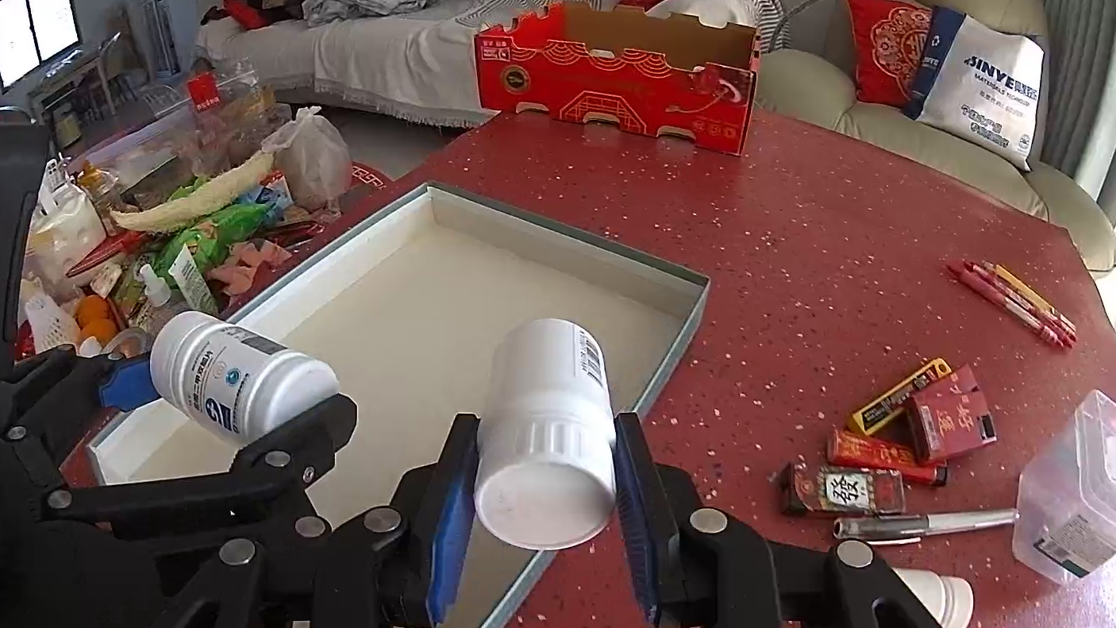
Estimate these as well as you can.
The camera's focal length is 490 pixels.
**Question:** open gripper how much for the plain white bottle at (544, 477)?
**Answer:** 3.0 cm

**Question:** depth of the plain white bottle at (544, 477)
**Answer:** 9.2 cm

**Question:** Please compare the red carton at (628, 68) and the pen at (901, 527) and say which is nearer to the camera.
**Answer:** the pen

